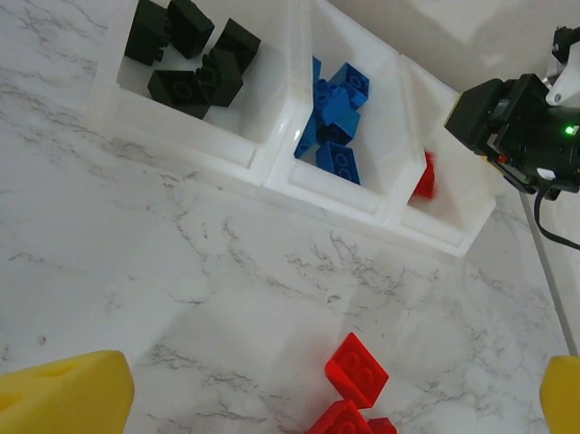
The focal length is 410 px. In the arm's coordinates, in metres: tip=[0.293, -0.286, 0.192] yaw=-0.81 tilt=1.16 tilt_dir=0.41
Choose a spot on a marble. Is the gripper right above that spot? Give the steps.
Marble: pixel (227, 296)
Where the gripper would land: (129, 429)
Offset right in the picture ~ 0.042 m
Offset up in the picture ~ 0.089 m
Picture right, in the arm's axes = (cos(yaw), sin(yaw)) = (cos(-0.81), sin(-0.81)) = (0.689, -0.724)
Picture up, in the arm's axes = (-sin(yaw), cos(yaw)) = (0.724, 0.689)
Move = offset right * picture right + offset up * picture up = 0.042 * (0.689, -0.724) + 0.089 * (0.724, 0.689) = (0.093, 0.031) m
Goal = tip + move = (0.293, -0.286) + (0.093, 0.031) = (0.386, -0.255) m
Distance to move = sqrt(0.093**2 + 0.031**2) = 0.098 m
Lined up (within 0.02 m)? 0.098 >= 0.02, so no
